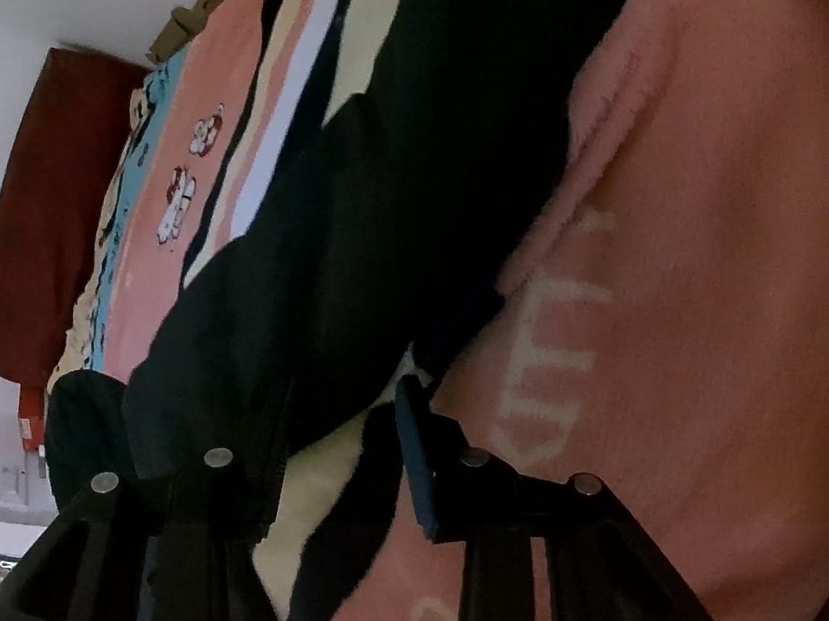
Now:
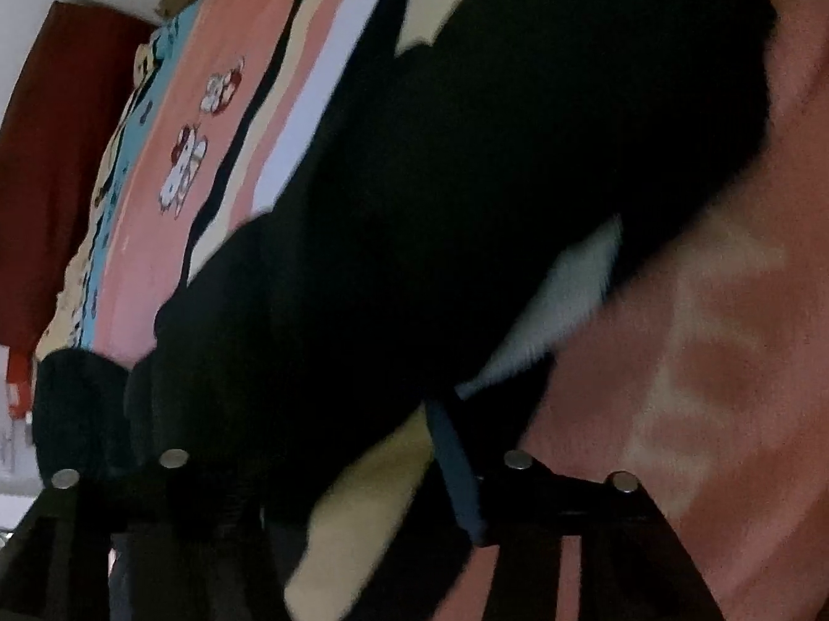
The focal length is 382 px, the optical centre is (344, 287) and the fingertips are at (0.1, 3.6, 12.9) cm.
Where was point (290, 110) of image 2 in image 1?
[256, 151]
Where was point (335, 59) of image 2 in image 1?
[289, 104]
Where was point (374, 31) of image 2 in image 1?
[315, 79]
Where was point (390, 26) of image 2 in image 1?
[326, 77]
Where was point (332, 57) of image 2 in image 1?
[287, 102]
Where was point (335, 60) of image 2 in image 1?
[289, 105]
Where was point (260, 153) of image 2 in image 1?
[235, 190]
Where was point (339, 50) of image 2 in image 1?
[291, 96]
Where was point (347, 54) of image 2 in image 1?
[297, 99]
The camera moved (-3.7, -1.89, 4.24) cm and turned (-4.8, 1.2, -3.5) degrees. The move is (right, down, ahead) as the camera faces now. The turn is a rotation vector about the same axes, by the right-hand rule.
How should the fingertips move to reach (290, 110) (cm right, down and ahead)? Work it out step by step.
In image 1: (256, 151)
Lens distortion: small
Corrected for the turn = (256, 151) rotated by (4.8, -1.2, 3.5) degrees = (254, 107)
Shift in x = 254 - 290 = -36 px
Pixels from centre = 254 - 344 = -90 px
Depth = (focal length * move right - pixels from centre * move ahead) / shift = (382 * (-3.7) - (-90) * 4.24) / (-36) = (-1413.4 - (-381.6)) / (-36) = -1031.8 / (-36) = 28.7 cm
Right of the camera ≈ -4.4 cm
Down from the camera ≈ -14.6 cm
From the fingertips = (right, down, depth) - fingertips = (-4.4, -14.6, 28.7) - (0.1, 3.6, 12.9) = (-4.5, -18.2, 15.8) cm
Would closing now pinch that exact spot? no
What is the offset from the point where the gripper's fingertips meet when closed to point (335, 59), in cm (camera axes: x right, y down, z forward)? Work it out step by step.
In image 1: (289, 104)
Lens distortion: too large to triangulate
Depth ≈ 24.1 cm
Right of the camera ≈ -0.6 cm
Down from the camera ≈ -16.6 cm
From the fingertips = (right, down, depth) - fingertips = (-0.6, -16.6, 24.1) - (0.1, 3.6, 12.9) = (-0.7, -20.2, 11.2) cm
Would closing now pinch that exact spot? no
